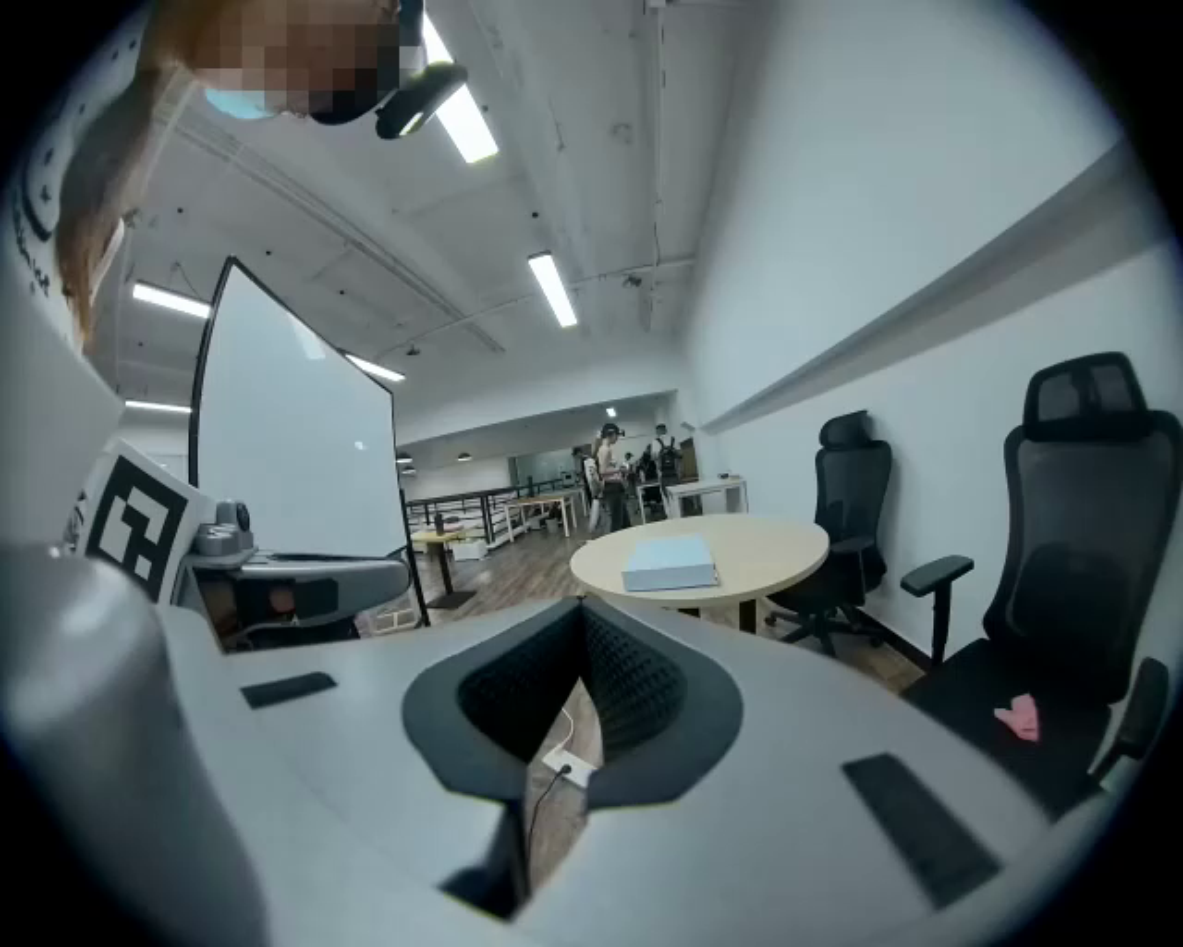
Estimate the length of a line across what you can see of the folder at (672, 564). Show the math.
True span: about 24.3 cm
Endpoints: (623, 569), (713, 560)
Apparent span = sqrt((713 - 623)^2 + (569 - 560)^2) = 90 px
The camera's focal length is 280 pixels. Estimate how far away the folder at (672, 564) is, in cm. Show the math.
Distance from the camera = focal length * true span / apparent span = 280 * 24.3 / 90 = 75.6 cm
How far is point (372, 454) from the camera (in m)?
1.161
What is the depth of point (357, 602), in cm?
11.9
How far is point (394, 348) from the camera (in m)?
3.084
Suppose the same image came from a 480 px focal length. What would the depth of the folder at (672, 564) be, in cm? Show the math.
Distance from the camera = focal length * true span / apparent span = 480 * 24.3 / 90 = 129.6 cm
